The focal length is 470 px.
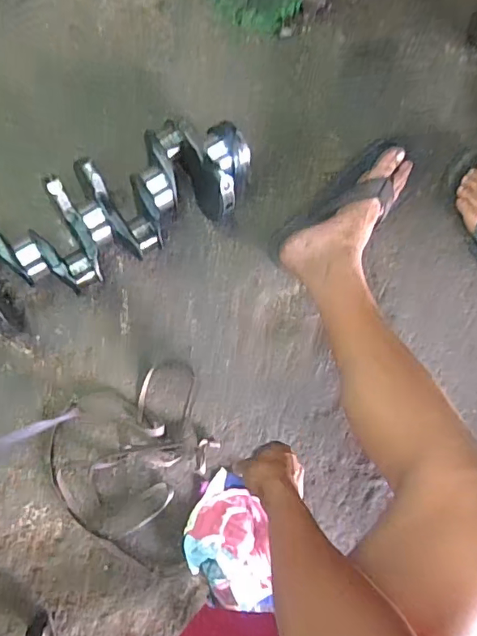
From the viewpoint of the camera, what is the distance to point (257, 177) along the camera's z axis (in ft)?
2.706

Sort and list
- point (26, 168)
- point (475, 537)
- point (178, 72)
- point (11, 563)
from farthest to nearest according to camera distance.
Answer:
point (178, 72) > point (26, 168) > point (11, 563) > point (475, 537)

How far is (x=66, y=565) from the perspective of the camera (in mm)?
669

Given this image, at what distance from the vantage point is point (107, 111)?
790mm

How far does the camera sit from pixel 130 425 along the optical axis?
712mm

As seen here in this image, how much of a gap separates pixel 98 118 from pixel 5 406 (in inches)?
19.16

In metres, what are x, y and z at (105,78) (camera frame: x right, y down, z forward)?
(-0.224, -0.394, 0.795)

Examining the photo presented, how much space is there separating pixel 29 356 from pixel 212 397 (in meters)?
0.291

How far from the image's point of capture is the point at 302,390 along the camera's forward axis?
791 mm

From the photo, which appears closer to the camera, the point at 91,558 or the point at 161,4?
the point at 91,558

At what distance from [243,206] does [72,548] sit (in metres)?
0.605

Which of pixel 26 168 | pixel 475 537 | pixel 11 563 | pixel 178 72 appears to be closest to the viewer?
pixel 475 537

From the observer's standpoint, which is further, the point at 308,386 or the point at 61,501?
the point at 308,386

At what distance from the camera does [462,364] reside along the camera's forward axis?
34.71 inches

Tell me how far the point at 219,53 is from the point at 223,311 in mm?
442

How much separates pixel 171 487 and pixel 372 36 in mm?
859

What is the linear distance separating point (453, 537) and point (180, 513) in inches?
16.38

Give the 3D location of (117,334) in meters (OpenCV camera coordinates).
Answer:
(-0.194, 0.027, 0.733)

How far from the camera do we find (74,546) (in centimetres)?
67.5

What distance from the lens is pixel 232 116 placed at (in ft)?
2.729

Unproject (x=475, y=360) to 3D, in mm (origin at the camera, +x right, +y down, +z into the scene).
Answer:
(414, 79, 889)

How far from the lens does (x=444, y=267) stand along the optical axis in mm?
882

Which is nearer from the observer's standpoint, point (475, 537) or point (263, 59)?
point (475, 537)
